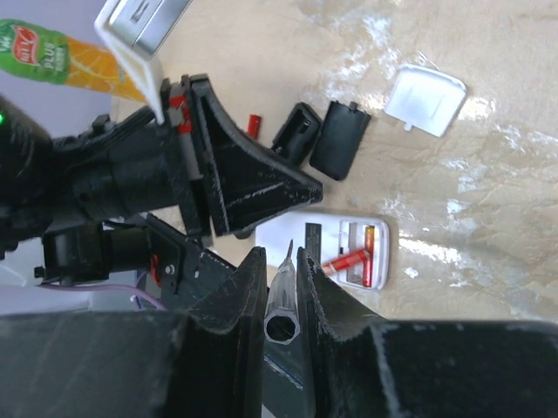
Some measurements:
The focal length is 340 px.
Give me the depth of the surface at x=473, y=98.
Approx. 208 mm.
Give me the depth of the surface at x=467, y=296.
Approx. 214 mm.
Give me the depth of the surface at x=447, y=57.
Approx. 218 mm.
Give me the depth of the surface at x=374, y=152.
Approx. 258 mm.
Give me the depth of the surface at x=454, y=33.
Approx. 215 mm.
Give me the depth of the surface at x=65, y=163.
Approx. 192 mm.
